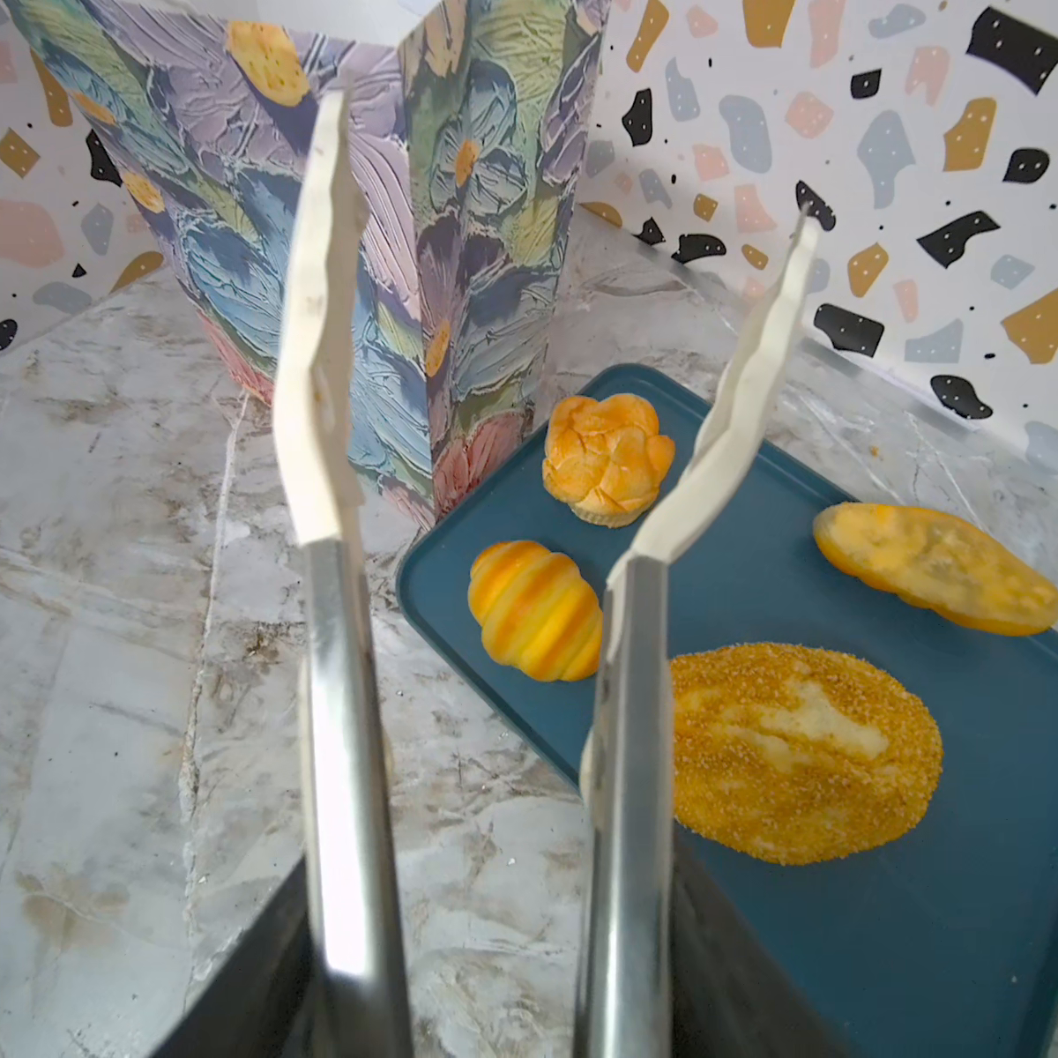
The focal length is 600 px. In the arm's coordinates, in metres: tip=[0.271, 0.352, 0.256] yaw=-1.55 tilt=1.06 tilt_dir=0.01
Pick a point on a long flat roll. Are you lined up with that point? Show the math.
Long flat roll: pixel (936, 567)
Going straight down, the gripper lands at: (482, 923)
Gap right in the picture ≈ 0.270 m
Gap up in the picture ≈ 0.165 m
Picture right, in the arm's axes = (cos(yaw), sin(yaw)) = (cos(-1.55), sin(-1.55)) = (0.021, -1.000)
Picture up, in the arm's axes = (-sin(yaw), cos(yaw)) = (1.000, 0.021)
Move = gap right · picture right + gap up · picture up = 0.270 · (0.021, -1.000) + 0.165 · (1.000, 0.021) = (0.171, -0.267) m
Goal = tip + move = (0.271, 0.352) + (0.171, -0.267) = (0.442, 0.085) m
Distance to move = √(0.171² + (-0.267)²) = 0.317 m
Lined up (within 0.02 m)? 0.317 ≥ 0.02, so no
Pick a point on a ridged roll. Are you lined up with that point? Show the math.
Ridged roll: pixel (535, 609)
Going straight down, the gripper lands at: (482, 923)
Gap right in the picture ≈ 0.028 m
Gap up in the picture ≈ 0.132 m
Picture right, in the arm's axes = (cos(yaw), sin(yaw)) = (cos(-1.55), sin(-1.55)) = (0.021, -1.000)
Picture up, in the arm's axes = (-sin(yaw), cos(yaw)) = (1.000, 0.021)
Move = gap right · picture right + gap up · picture up = 0.028 · (0.021, -1.000) + 0.132 · (1.000, 0.021) = (0.133, -0.025) m
Goal = tip + move = (0.271, 0.352) + (0.133, -0.025) = (0.404, 0.327) m
Distance to move = √(0.133² + (-0.025)²) = 0.135 m
Lined up (within 0.02 m)? 0.135 ≥ 0.02, so no
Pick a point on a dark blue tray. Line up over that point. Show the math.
Dark blue tray: pixel (948, 915)
Going straight down, the gripper lands at: (482, 923)
Gap right in the picture ≈ 0.234 m
Gap up in the picture ≈ 0.001 m
Picture right, in the arm's axes = (cos(yaw), sin(yaw)) = (cos(-1.55), sin(-1.55)) = (0.021, -1.000)
Picture up, in the arm's axes = (-sin(yaw), cos(yaw)) = (1.000, 0.021)
Move = gap right · picture right + gap up · picture up = 0.234 · (0.021, -1.000) + 0.001 · (1.000, 0.021) = (0.006, -0.234) m
Goal = tip + move = (0.271, 0.352) + (0.006, -0.234) = (0.277, 0.118) m
Distance to move = √(0.006² + (-0.234)²) = 0.234 m
Already lined up (within 0.02 m)? 0.234 ≥ 0.02, so no
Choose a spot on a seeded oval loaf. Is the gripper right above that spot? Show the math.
Seeded oval loaf: pixel (804, 750)
Going straight down, the gripper lands at: (482, 923)
Gap right in the picture ≈ 0.146 m
Gap up in the picture ≈ 0.059 m
Picture right, in the arm's axes = (cos(yaw), sin(yaw)) = (cos(-1.55), sin(-1.55)) = (0.021, -1.000)
Picture up, in the arm's axes = (-sin(yaw), cos(yaw)) = (1.000, 0.021)
Move = gap right · picture right + gap up · picture up = 0.146 · (0.021, -1.000) + 0.059 · (1.000, 0.021) = (0.062, -0.145) m
Goal = tip + move = (0.271, 0.352) + (0.062, -0.145) = (0.333, 0.207) m
Distance to move = √(0.062² + (-0.145)²) = 0.158 m
Lined up (within 0.02 m)? 0.158 ≥ 0.02, so no
